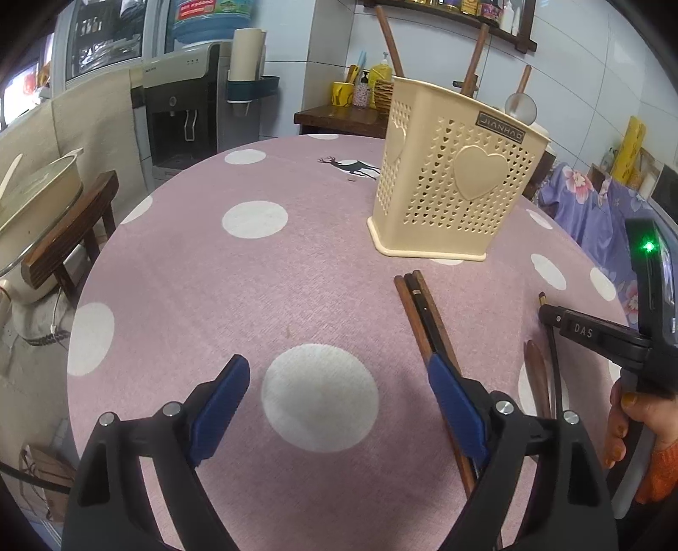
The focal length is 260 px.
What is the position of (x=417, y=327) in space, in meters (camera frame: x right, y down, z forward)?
(0.056, 0.031, 0.180)

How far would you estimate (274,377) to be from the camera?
146mm

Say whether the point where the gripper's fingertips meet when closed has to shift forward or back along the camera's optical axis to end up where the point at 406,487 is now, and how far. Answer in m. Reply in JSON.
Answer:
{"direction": "back", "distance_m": 0.022}

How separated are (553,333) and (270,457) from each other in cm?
26.4

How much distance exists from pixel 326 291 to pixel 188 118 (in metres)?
0.76

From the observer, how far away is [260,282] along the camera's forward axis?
0.643 feet

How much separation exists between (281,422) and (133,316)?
0.459 ft

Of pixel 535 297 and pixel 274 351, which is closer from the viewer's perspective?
pixel 274 351

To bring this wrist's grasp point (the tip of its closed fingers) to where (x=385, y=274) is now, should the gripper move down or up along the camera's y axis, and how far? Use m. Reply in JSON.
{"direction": "up", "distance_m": 0.043}

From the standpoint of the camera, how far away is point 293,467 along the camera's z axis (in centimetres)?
11.1

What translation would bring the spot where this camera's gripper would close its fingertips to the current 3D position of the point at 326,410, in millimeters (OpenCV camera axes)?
(-7, 37, 6)

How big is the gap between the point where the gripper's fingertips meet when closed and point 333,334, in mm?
43

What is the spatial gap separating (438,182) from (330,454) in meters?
0.20

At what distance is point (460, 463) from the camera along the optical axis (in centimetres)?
11.6

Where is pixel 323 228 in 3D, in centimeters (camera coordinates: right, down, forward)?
(-1.6, -5.6, 25.3)

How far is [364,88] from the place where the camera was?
807 mm

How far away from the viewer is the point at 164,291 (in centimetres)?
17.5

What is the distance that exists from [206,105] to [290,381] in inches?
29.11

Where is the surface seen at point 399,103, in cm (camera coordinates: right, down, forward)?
(4.7, -14.3, 16.5)

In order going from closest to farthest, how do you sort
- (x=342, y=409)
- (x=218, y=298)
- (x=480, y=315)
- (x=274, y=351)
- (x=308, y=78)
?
(x=342, y=409) → (x=274, y=351) → (x=218, y=298) → (x=480, y=315) → (x=308, y=78)

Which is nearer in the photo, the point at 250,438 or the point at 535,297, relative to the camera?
the point at 250,438

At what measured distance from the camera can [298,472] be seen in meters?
0.11

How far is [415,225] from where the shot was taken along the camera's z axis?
0.22 metres

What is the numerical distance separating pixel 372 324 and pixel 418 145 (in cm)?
13.4

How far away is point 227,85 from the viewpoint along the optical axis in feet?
1.68

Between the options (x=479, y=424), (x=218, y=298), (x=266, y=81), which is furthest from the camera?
(x=266, y=81)

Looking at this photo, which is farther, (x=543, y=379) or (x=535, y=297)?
(x=535, y=297)
